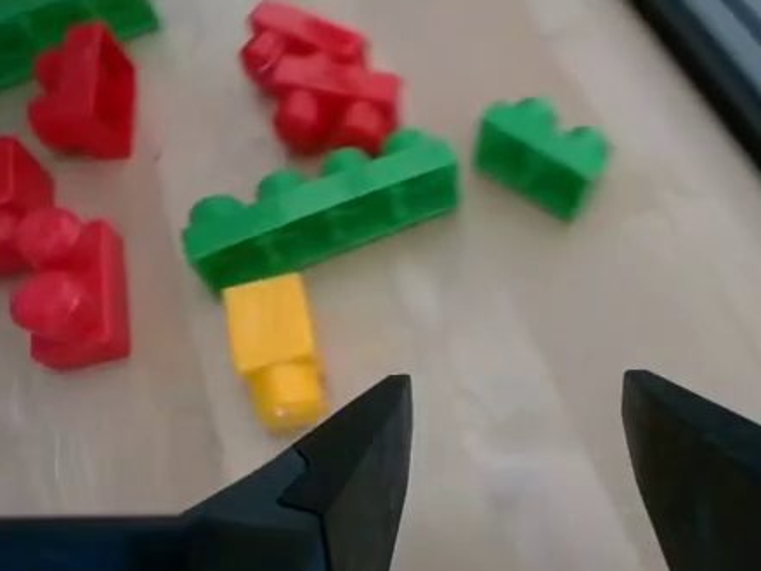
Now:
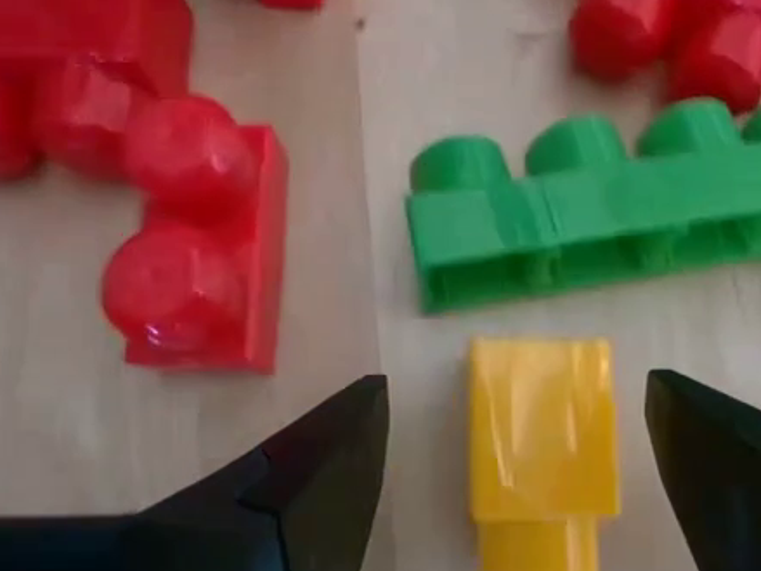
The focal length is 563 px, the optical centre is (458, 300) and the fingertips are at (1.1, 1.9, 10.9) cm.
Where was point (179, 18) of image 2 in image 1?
[41, 176]
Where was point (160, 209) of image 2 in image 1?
[41, 268]
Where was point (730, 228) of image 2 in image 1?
[380, 210]
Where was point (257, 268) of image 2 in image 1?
[106, 291]
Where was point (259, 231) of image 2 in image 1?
[104, 273]
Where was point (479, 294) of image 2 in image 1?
[238, 277]
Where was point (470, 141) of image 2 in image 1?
[217, 197]
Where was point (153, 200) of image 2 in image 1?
[36, 264]
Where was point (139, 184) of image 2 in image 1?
[26, 259]
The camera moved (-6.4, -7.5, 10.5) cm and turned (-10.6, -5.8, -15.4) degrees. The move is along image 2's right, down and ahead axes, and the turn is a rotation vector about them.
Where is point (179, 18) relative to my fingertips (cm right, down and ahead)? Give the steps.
Match in image 1: (41, 176)
Lens distortion: small
Corrected for the turn = (41, 176) rotated by (10.6, 5.8, 15.4) degrees = (156, -29)
Disparity in y = -29 - 18 = -47 px
Pixels from centre = -29 - 300 = -329 px
Depth = (focal length * move down - pixels from centre * move ahead) / disparity = (563 * (-7.5) - (-329) * 10.5) / (-47) = (-4222.5 - (-3454.5)) / (-47) = -768 / (-47) = 16.3 cm
Right of the camera = (x - centre x) * depth / focal length = (179 - 458) * 16.3 / 563 = -8.1 cm
Down from the camera = (y - centre y) * depth / focal length = (18 - 300) * 16.3 / 563 = -8.2 cm
Offset = (right, down, depth) - fingertips = (-8.1, -8.2, 16.3) - (1.1, 1.9, 10.9) = (-9.2, -10.1, 5.4) cm
Would closing now pinch that exact spot? no
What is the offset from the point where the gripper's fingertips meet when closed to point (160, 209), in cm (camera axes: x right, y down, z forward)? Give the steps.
Match in image 1: (41, 268)
Lens distortion: small
Corrected for the turn = (41, 268) rotated by (10.6, 5.8, 15.4) degrees = (143, 67)
Disparity in y = 67 - 209 = -142 px
Pixels from centre = 67 - 300 = -233 px
Depth = (focal length * move down - pixels from centre * move ahead) / disparity = (563 * (-7.5) - (-233) * 10.5) / (-142) = (-4222.5 - (-2446.5)) / (-142) = -1776 / (-142) = 12.5 cm
Right of the camera = (x - centre x) * depth / focal length = (160 - 458) * 12.5 / 563 = -6.6 cm
Down from the camera = (y - centre y) * depth / focal length = (209 - 300) * 12.5 / 563 = -2.0 cm
Offset = (right, down, depth) - fingertips = (-6.6, -2.0, 12.5) - (1.1, 1.9, 10.9) = (-7.7, -3.9, 1.6) cm
Would closing now pinch that exact spot? no
